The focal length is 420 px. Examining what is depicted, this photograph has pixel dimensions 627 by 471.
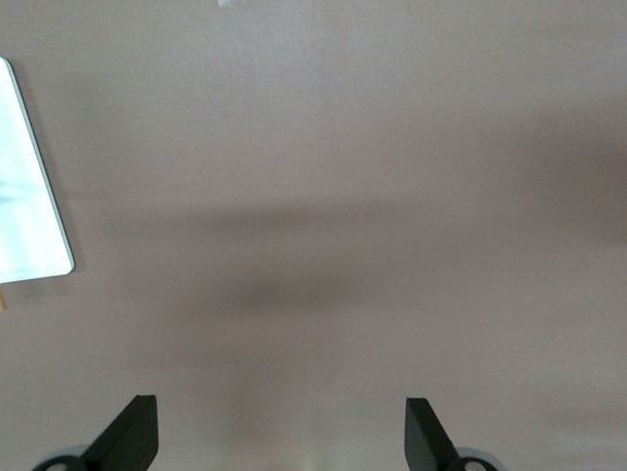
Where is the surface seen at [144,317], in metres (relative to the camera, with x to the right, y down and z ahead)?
(-0.214, 0.104, 0.527)

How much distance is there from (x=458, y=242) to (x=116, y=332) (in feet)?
1.474

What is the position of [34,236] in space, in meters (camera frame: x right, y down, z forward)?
(-0.326, 0.001, 0.484)

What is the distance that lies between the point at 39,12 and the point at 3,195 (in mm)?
200

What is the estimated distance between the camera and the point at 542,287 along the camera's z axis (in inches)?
21.90

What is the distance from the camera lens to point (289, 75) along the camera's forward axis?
1.517 ft

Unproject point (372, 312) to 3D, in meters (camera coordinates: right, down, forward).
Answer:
(0.077, 0.100, 0.548)

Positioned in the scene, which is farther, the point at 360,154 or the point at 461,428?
the point at 461,428

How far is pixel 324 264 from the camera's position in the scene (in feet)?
1.722

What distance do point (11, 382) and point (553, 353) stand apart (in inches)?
28.99

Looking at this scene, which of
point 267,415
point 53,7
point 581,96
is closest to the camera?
point 53,7

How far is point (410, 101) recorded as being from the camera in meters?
0.480

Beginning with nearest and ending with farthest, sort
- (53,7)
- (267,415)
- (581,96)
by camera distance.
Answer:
(53,7) < (581,96) < (267,415)

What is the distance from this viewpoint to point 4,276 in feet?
1.622

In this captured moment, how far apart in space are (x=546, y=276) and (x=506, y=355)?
0.123 meters

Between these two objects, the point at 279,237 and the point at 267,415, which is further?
the point at 267,415

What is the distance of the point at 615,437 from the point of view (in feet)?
2.082

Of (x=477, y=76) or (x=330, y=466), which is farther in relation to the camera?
(x=330, y=466)

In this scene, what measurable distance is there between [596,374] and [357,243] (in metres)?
0.411

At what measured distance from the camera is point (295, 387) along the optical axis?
1.874 feet

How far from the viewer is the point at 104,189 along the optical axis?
18.93 inches

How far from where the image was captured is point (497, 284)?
550mm

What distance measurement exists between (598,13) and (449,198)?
25.1 cm
